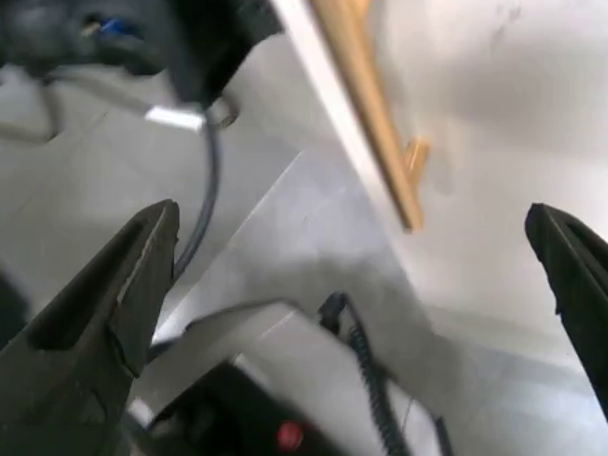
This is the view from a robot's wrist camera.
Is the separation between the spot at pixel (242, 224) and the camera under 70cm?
no

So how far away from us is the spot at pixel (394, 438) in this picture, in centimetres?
about 77.4cm

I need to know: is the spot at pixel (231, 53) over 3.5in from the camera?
yes

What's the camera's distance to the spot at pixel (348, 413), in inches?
about 31.7in

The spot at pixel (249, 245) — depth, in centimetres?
about 130.8cm

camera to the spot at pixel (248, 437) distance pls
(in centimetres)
about 81.3cm

